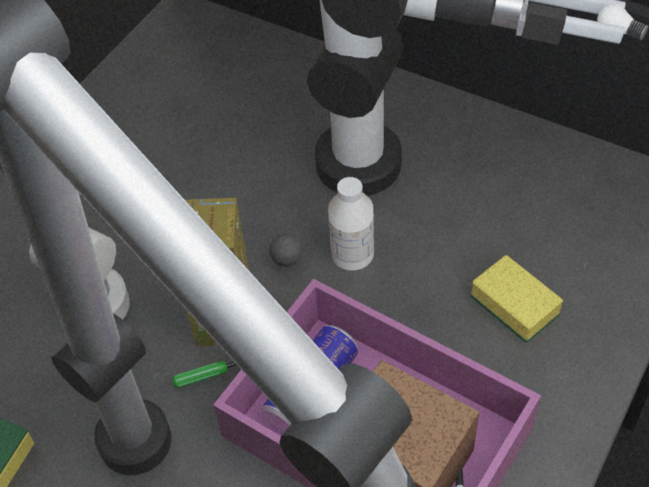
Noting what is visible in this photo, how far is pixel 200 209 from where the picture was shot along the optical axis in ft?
3.791

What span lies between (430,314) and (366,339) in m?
0.093

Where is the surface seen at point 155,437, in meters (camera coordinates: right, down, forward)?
(-0.191, 0.219, 1.171)

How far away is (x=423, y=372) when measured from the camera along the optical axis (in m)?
1.234

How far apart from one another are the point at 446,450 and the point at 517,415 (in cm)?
14.0

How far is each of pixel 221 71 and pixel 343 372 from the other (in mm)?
940

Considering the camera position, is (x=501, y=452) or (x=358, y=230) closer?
(x=501, y=452)

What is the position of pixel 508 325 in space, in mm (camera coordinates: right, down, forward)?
(226, 101, 1274)

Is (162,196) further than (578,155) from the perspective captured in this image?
No

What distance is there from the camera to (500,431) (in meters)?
1.192

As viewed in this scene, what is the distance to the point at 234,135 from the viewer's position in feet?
4.910

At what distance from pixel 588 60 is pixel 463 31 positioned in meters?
0.180

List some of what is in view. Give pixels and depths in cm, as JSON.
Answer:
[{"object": "bulb", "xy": [622, 20], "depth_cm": 108.2}, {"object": "bottle", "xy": [351, 226], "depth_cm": 126.8}, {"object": "screwdriver", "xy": [201, 373], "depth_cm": 124.2}, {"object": "sponge", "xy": [516, 298], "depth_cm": 126.2}]

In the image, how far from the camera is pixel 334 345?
3.972 ft

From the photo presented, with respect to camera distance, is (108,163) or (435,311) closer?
(108,163)

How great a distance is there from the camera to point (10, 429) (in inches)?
46.65

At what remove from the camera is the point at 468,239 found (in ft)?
4.476

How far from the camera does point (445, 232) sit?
1.372m
